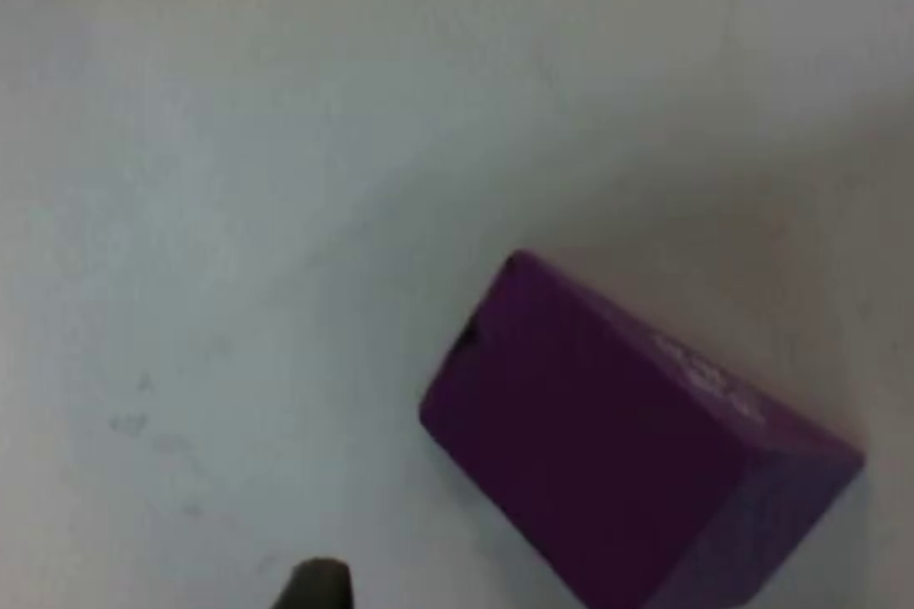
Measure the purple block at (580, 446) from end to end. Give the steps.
Physical size ≈ 5.8 cm
Edge pixels: (444, 364), (779, 567)
Size in pixels = √((779 - 444)² + (567 - 364)²) = 392 px
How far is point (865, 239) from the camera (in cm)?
13.6
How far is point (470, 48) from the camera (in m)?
0.128
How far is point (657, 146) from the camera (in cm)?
13.2
